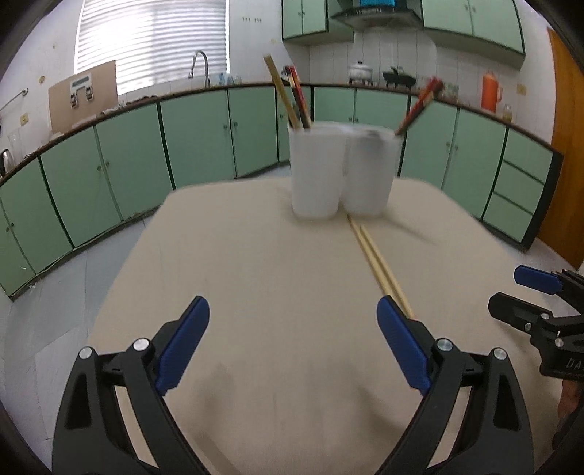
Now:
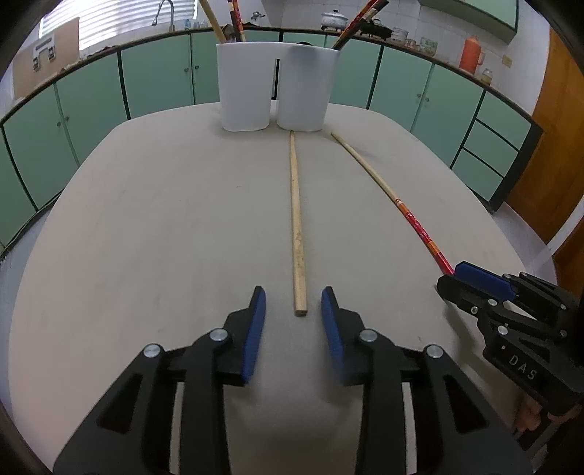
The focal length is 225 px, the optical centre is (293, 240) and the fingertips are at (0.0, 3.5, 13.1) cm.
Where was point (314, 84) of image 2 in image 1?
[380, 172]
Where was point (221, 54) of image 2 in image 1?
[298, 142]
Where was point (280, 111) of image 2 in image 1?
[347, 195]
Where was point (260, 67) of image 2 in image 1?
[333, 157]
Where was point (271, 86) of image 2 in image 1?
[341, 174]
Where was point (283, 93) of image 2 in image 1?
[351, 180]
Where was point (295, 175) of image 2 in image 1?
[378, 268]
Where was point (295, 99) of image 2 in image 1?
[362, 187]
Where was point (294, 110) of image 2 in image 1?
[361, 196]
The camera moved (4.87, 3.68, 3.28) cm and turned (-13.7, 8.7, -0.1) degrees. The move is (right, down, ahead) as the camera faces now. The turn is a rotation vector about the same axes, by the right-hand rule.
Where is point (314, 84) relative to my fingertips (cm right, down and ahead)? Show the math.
Same point in image 1: (380, 172)
Lens distortion: too large to triangulate
Depth by eye ≈ 22.3 cm
Right of the camera ≈ 2.6 cm
Down from the camera ≈ -18.7 cm
Offset = (right, down, depth) - fingertips = (2.6, -18.7, 22.3) - (0.0, 3.5, 13.1) = (2.6, -22.2, 9.2) cm
Between the fingers? no
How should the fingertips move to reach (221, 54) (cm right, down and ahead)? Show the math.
Same point in image 1: (298, 142)
Lens distortion: too large to triangulate
Depth by eye ≈ 17.7 cm
Right of the camera ≈ -8.0 cm
Down from the camera ≈ -20.7 cm
Offset = (right, down, depth) - fingertips = (-8.0, -20.7, 17.7) - (0.0, 3.5, 13.1) = (-8.0, -24.2, 4.6) cm
Between the fingers? no
